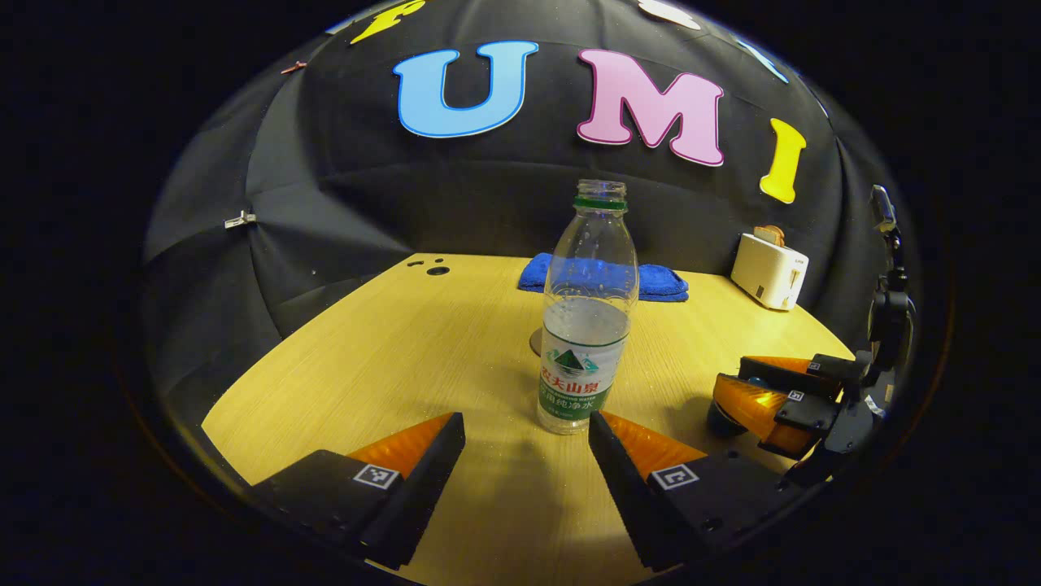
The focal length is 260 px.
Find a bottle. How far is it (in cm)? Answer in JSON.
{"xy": [590, 295], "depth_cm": 14.6}
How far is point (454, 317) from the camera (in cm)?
39.0
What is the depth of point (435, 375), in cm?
27.4
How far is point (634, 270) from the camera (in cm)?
14.4
